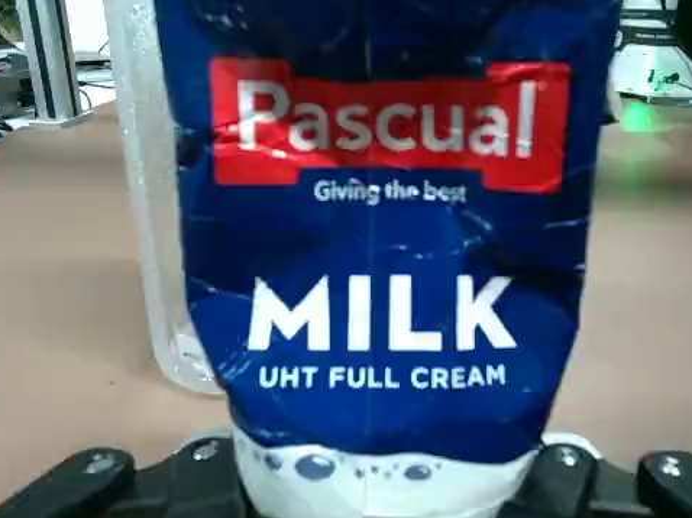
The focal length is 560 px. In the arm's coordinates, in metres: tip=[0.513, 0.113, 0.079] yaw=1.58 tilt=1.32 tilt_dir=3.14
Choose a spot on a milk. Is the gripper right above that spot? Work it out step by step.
Milk: pixel (381, 193)
Where the gripper would land: below the picture
Error right in the picture ≈ 0.000 m
Error up in the picture ≈ -0.056 m, ignoring height (the point only appears above the landing spot because of the viewpoint)
Picture right, in the arm's axes = (cos(yaw), sin(yaw)) = (cos(1.58), sin(1.58)) = (-0.009, 1.000)
Picture up, in the arm's axes = (-sin(yaw), cos(yaw)) = (-1.000, -0.009)
Move = error right × picture right + error up × picture up = 0.000 × (-0.009, 1.000) + (-0.056) × (-1.000, -0.009) = (0.056, 0.001) m
Goal = tip + move = (0.513, 0.113) + (0.056, 0.001) = (0.569, 0.114) m
Distance to move = √(0.056² + 0.001²) = 0.056 m
Lined up (within 0.02 m)? 0.056 ≥ 0.02, so no
